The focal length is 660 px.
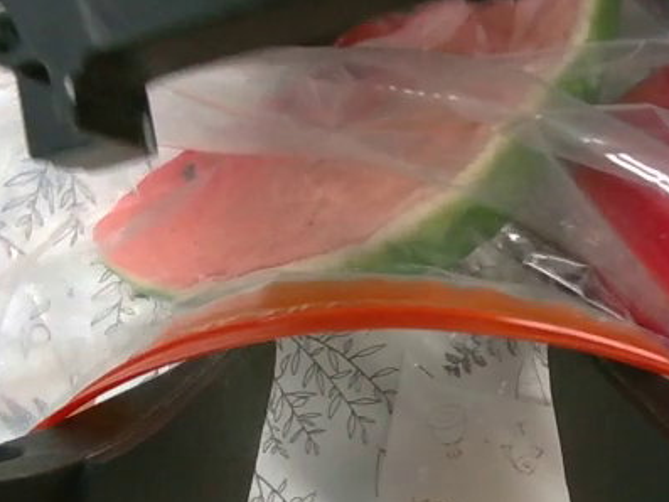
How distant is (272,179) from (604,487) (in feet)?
0.328

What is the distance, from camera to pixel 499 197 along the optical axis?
153 mm

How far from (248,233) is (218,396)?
2.24 inches

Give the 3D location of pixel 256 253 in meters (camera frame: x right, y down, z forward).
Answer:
(-0.018, 0.001, 0.160)

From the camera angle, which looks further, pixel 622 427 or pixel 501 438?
pixel 501 438

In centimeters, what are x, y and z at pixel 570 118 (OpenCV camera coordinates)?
(5.4, -3.0, 14.6)

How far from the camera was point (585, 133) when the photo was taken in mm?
145

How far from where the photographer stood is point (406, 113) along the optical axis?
0.504ft

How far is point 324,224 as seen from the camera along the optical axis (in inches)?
6.17

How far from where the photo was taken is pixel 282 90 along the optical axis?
0.523ft

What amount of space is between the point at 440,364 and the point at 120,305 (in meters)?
0.083

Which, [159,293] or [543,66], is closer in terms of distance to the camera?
[543,66]

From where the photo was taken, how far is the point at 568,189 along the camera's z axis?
0.484 ft

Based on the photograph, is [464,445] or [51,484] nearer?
[51,484]

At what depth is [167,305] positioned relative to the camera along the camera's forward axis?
17.0cm

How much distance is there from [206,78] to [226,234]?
0.038 metres

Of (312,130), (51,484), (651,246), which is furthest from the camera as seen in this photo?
(312,130)

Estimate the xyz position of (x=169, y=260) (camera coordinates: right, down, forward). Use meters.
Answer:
(-0.040, 0.002, 0.167)

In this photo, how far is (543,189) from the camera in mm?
150

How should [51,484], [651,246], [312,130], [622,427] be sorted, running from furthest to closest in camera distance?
[312,130] > [651,246] > [622,427] > [51,484]

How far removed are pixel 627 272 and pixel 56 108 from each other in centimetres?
12.3

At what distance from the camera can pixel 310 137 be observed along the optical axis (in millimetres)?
160
